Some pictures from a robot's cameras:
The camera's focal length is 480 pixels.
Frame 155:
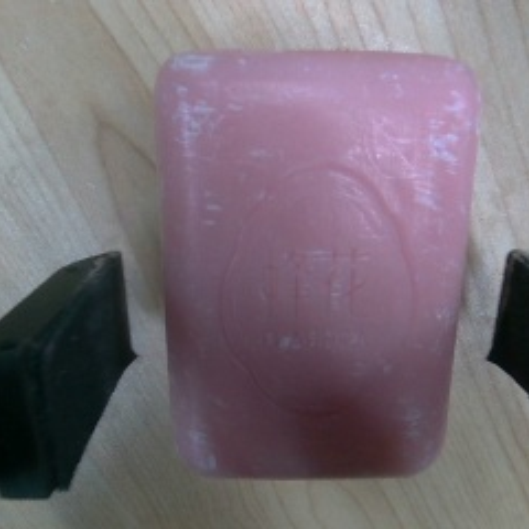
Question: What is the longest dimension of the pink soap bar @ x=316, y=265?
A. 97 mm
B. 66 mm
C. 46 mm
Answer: B.

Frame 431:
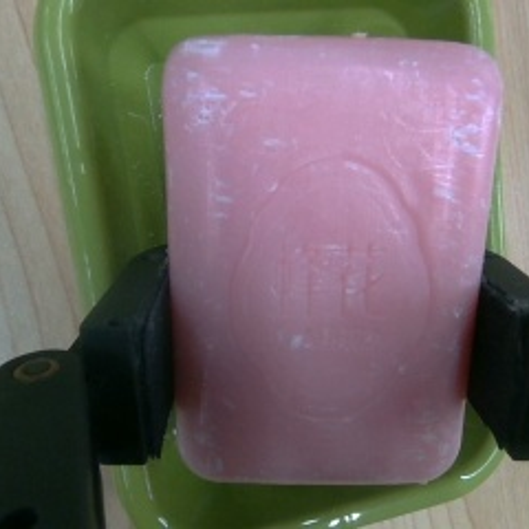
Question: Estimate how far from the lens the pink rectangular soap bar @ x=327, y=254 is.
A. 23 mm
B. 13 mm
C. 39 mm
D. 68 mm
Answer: D.

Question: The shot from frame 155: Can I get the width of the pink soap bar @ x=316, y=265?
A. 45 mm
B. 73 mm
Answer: A.

